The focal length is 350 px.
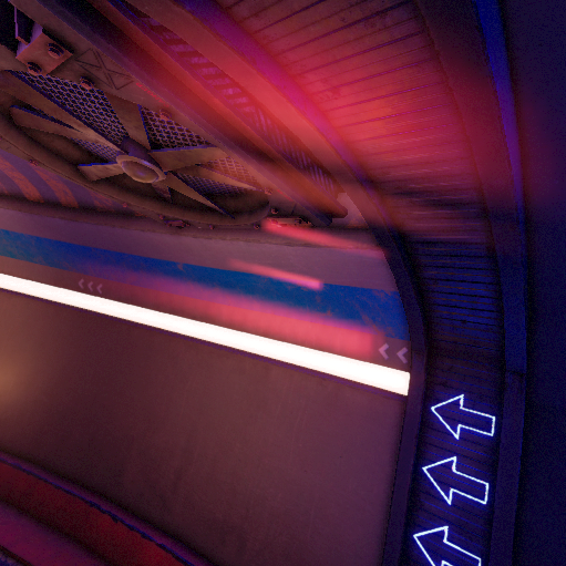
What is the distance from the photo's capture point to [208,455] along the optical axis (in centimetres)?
1287

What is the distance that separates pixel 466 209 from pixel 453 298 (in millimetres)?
2754

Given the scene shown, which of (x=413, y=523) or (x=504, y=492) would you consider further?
(x=413, y=523)

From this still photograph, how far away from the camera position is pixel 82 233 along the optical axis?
564 inches

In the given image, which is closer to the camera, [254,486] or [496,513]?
[496,513]

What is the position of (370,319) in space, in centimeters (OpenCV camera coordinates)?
(253, 102, 1016)

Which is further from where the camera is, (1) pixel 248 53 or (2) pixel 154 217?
(2) pixel 154 217

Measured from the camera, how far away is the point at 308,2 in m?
3.06

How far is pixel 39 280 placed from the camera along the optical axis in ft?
55.9

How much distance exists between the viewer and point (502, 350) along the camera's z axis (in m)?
8.00

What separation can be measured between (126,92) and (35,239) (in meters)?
15.0

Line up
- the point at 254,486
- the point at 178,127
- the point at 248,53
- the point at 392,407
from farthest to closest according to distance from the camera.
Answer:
the point at 254,486
the point at 392,407
the point at 178,127
the point at 248,53

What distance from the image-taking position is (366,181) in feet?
18.9

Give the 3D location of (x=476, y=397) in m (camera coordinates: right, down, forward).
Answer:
(4.63, 2.69, 8.46)

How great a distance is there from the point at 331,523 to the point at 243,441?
12.0 feet

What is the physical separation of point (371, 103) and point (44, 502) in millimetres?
17616

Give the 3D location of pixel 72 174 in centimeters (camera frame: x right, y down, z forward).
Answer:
(-479, -250, 814)

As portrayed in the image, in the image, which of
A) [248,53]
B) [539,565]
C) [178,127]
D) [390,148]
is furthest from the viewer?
[539,565]

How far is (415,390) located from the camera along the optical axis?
9.11 m

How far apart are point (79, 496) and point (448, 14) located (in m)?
17.4

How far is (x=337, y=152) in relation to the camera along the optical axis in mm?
5052

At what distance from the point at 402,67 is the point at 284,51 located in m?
1.30

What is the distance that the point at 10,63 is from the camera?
4.17 metres
